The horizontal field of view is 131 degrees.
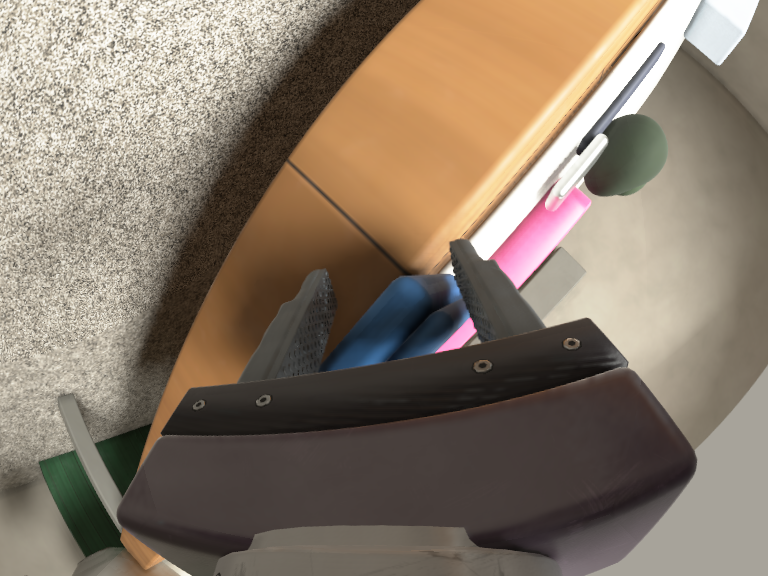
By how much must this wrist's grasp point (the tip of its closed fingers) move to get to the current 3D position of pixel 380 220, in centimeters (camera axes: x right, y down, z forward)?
(-0.6, -3.8, 3.8)

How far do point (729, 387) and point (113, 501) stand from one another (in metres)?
3.161

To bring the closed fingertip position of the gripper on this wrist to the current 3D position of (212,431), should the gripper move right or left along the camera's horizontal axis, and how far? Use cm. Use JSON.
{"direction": "left", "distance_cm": 4.3}

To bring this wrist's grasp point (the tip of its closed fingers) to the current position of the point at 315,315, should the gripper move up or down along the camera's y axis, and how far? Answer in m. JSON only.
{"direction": "down", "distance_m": 0.020}

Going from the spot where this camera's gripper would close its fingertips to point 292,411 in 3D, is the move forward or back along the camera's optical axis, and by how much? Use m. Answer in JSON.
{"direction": "back", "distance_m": 0.118}

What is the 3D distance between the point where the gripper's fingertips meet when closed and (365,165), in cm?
9.0

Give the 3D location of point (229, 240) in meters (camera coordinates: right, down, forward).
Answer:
(-0.551, -0.170, 1.101)

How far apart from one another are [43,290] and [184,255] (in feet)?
1.615

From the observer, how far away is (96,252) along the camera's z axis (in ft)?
2.204

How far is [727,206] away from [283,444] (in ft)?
8.049

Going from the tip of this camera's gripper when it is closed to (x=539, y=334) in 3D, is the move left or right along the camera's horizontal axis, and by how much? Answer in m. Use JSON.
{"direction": "right", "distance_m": 0.032}

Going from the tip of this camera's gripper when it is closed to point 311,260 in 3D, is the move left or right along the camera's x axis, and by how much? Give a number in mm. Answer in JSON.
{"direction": "left", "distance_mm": 59}

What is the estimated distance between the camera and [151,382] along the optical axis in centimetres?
129.2

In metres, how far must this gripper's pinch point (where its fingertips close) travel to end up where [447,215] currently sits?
0.056

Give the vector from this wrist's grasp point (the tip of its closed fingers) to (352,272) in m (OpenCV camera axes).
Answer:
(-0.026, -0.003, 0.049)

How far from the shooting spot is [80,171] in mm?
498

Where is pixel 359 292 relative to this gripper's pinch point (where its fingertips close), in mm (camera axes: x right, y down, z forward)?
(-21, 11, 47)

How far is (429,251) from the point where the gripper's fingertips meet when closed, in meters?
0.041

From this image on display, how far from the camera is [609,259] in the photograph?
5.188 ft

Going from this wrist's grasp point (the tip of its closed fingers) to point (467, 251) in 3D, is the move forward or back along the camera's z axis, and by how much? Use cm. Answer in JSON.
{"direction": "back", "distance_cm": 3.0}
